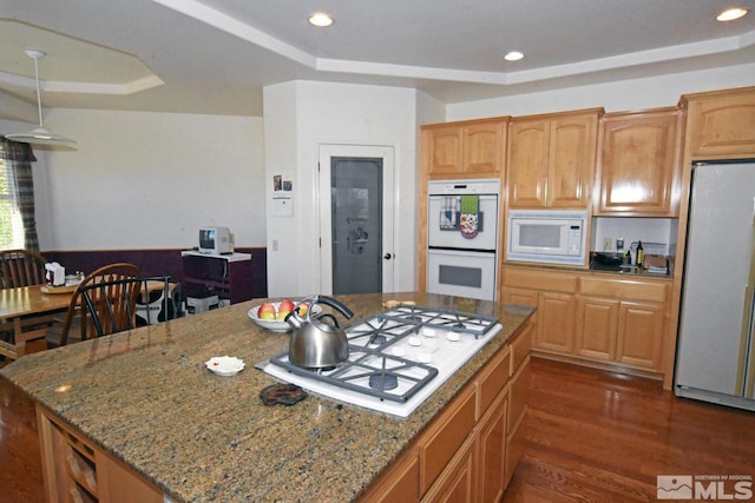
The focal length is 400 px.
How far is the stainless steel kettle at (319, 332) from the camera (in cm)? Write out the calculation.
Edges: (318, 295), (318, 370)
True span ≈ 22.9 cm
Apparent span = 370 - 295 = 75 px
Distance from the camera = focal length · true span / apparent span = 400 · 22.9 / 75 = 122.1 cm
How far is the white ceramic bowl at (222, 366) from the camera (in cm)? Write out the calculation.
Edges: (204, 365), (245, 365)
True span ≈ 13.2 cm
Apparent span = 245 - 204 = 41 px
Distance from the camera = focal length · true span / apparent span = 400 · 13.2 / 41 = 128.8 cm
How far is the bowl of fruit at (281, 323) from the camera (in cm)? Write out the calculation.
Edges: (248, 311), (322, 311)
True span ≈ 31.9 cm
Apparent span = 322 - 248 = 74 px
Distance from the camera = focal length · true span / apparent span = 400 · 31.9 / 74 = 172.4 cm
